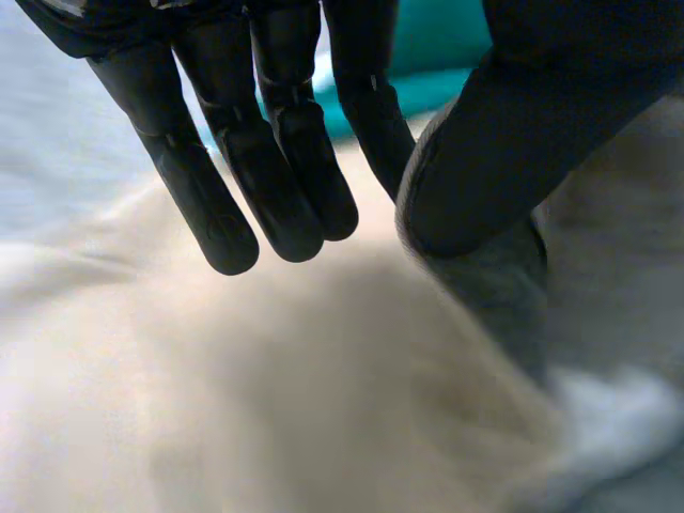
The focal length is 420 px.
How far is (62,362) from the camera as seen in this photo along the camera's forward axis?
26.6 cm

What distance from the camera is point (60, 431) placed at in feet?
0.75

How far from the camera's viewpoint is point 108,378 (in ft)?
0.80

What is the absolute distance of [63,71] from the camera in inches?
22.10

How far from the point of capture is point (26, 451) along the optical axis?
0.22 metres

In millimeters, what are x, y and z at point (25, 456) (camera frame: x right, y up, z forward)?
(-167, -103, 218)

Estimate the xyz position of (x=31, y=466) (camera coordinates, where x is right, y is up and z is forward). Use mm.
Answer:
(-159, -105, 212)

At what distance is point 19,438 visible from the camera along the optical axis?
233mm

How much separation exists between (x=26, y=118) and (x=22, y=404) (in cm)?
45.0

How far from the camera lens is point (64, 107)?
565 mm

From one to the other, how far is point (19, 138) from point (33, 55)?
0.11 meters

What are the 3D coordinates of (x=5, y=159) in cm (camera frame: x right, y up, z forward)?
(-42.6, 12.7, 52.5)

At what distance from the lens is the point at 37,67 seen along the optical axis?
54.2 cm

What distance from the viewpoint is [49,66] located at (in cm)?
55.1
